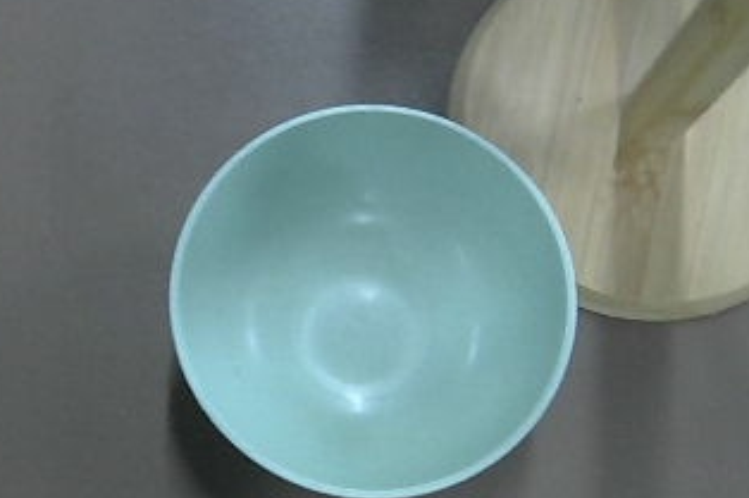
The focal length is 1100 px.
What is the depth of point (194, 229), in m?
0.377
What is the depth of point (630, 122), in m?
0.405
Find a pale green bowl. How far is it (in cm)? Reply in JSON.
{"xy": [370, 291], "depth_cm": 42.0}
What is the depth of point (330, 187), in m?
0.406
